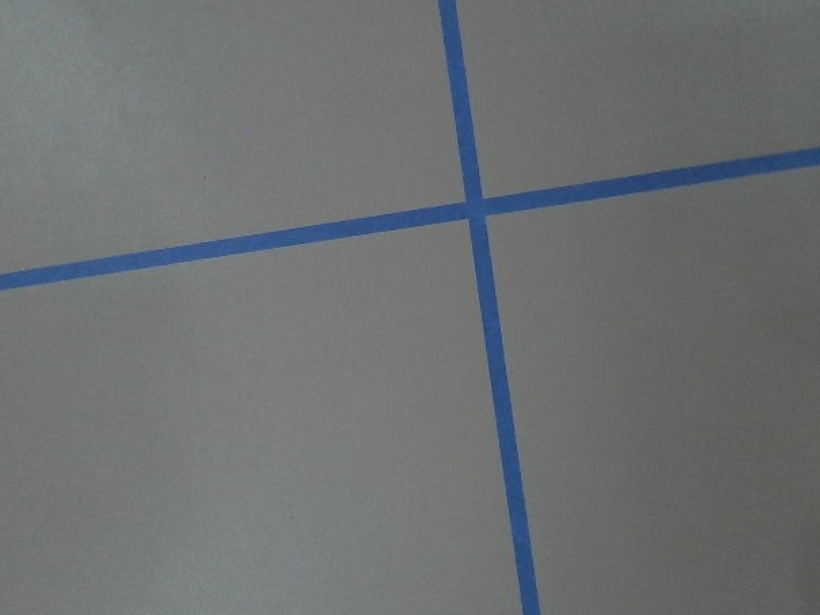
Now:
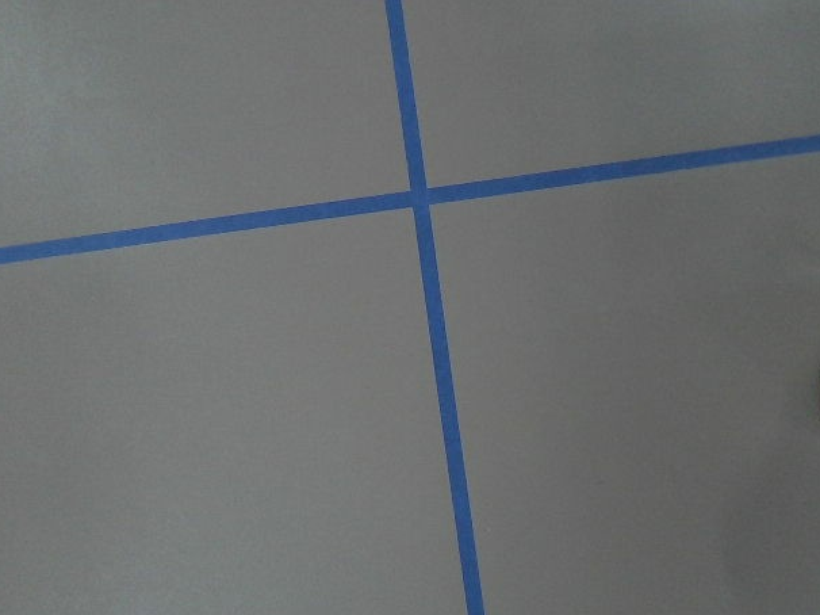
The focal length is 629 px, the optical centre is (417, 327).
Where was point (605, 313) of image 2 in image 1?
[672, 328]
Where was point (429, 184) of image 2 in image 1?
[485, 195]
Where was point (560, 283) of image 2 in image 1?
[624, 297]
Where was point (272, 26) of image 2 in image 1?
[323, 33]
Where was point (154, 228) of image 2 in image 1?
[208, 243]
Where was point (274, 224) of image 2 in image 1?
[326, 238]
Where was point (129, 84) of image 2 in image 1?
[180, 97]
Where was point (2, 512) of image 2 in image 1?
[67, 523]
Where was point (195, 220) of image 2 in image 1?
[248, 234]
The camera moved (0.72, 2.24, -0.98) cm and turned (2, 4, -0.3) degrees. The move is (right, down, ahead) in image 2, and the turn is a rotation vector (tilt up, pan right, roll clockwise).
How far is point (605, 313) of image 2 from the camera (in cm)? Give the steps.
In image 1: (672, 328)
Lens distortion: small
Without the rotation = (672, 328) rotated by (-2, -4, 0.3) degrees = (622, 351)
Shift in y = 351 − 313 = 38 px
Pixels from centre = 351 − 327 = 24 px
Depth = (focal length × move down − pixels from centre × move ahead) ÷ shift = (629 × 2.24 − 24 × (-0.98)) ÷ 38 = (1408.96 − (-23.52)) ÷ 38 = 1432.48 ÷ 38 = 37.7 cm
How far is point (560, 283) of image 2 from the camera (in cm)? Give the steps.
In image 1: (624, 297)
Lens distortion: small
Without the rotation = (624, 297) rotated by (-2, -4, 0.3) degrees = (576, 320)
Shift in y = 320 − 283 = 37 px
Pixels from centre = 320 − 327 = -7 px
Depth = (focal length × move down − pixels from centre × move ahead) ÷ shift = (629 × 2.24 − (-7) × (-0.98)) ÷ 37 = (1408.96 − 6.86) ÷ 37 = 1402.1 ÷ 37 = 37.9 cm
